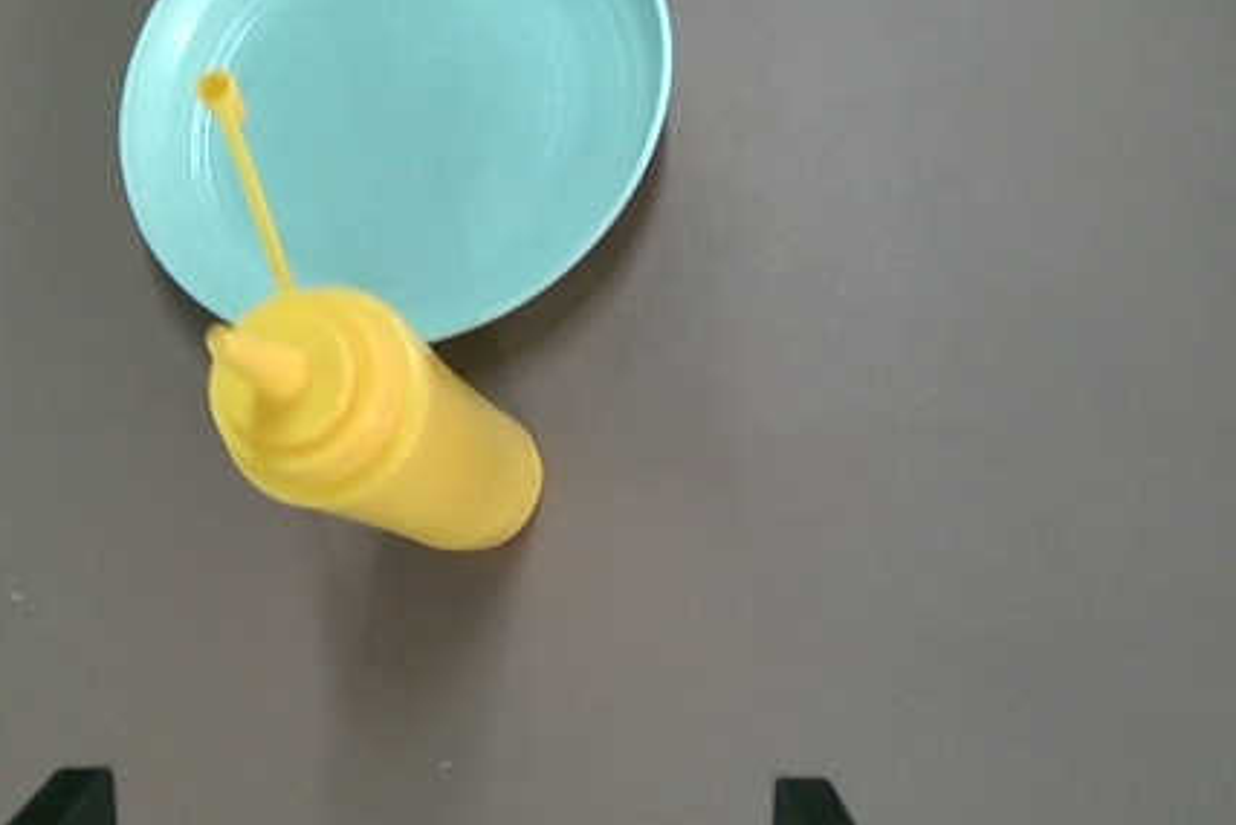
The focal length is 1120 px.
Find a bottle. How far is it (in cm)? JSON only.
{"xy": [380, 447], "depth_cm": 23.3}
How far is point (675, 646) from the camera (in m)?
0.343
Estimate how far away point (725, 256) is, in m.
0.373
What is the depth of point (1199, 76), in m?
0.359
